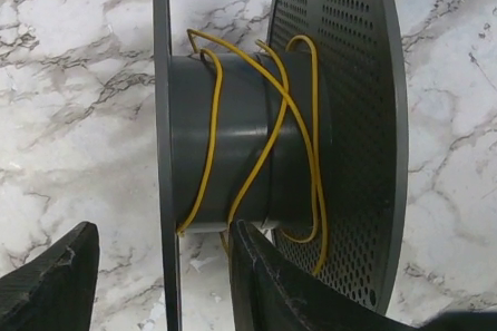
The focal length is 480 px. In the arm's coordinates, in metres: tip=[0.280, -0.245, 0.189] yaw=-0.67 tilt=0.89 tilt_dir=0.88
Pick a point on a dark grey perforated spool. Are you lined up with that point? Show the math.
Dark grey perforated spool: at (333, 3)
Spot straight below the gripper: (169, 203)
Gap right in the image ≈ 0.065 m
Gap up in the image ≈ 0.084 m
Image right, in the arm's axes = (cos(yaw), sin(yaw)) = (cos(-0.67), sin(-0.67)) = (0.784, -0.621)
Image up, in the arm's axes = (-sin(yaw), cos(yaw)) = (0.621, 0.784)
Move = gap right × image right + gap up × image up = 0.065 × (0.784, -0.621) + 0.084 × (0.621, 0.784) = (0.103, 0.025) m
New position = tip + move = (0.280, -0.245) + (0.103, 0.025) = (0.383, -0.220) m
Length of the move = √(0.103² + 0.025²) = 0.106 m
Lined up (within 0.02 m)? 0.106 ≥ 0.02, so no
